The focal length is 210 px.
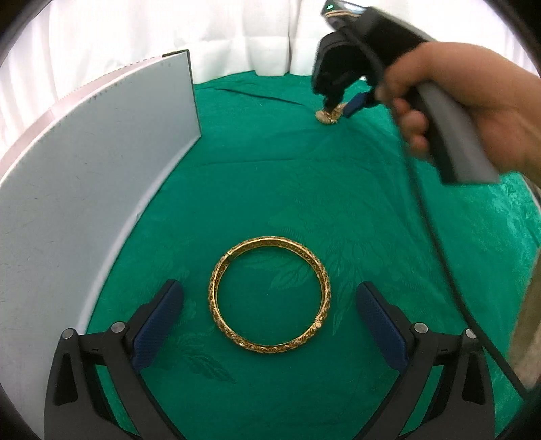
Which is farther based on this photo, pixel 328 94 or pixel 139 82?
pixel 328 94

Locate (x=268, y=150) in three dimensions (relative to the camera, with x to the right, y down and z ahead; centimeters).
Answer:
(0.0, -6.7, 18.3)

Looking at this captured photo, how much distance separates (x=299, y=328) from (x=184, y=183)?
134 millimetres

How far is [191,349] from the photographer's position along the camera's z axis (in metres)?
0.087

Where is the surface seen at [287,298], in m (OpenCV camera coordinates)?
(0.010, 0.040, 0.105)

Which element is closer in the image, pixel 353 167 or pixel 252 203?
pixel 252 203

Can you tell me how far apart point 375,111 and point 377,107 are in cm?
2.4

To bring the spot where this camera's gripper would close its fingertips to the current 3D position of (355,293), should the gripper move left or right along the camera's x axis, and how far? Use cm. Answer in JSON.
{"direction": "right", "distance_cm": 4.9}

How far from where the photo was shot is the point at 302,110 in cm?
24.1

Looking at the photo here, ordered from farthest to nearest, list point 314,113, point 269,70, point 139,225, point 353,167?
point 269,70
point 314,113
point 353,167
point 139,225

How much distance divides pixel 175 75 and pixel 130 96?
0.176 feet

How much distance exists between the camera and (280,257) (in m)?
0.120

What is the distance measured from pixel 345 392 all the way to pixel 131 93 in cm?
20.8

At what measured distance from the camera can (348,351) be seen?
0.086 metres

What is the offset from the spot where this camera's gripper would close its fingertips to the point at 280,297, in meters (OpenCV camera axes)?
(0.007, 0.004, -0.025)

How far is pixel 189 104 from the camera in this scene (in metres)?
0.161

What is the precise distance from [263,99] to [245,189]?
0.621 feet

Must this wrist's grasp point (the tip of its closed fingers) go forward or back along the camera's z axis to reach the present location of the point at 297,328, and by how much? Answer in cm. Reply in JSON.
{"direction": "back", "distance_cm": 3.5}

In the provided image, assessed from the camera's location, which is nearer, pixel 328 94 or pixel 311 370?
pixel 311 370

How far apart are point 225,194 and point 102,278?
10.8 cm

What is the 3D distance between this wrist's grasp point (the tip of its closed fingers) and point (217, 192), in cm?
7.2

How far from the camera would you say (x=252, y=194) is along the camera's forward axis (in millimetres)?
150

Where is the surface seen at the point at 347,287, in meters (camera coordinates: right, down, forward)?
(0.044, 0.036, 0.108)

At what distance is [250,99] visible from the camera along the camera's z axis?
264 millimetres

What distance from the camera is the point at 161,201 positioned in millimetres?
146

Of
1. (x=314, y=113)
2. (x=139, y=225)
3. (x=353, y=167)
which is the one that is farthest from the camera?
(x=314, y=113)

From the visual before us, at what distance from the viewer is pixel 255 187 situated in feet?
0.504
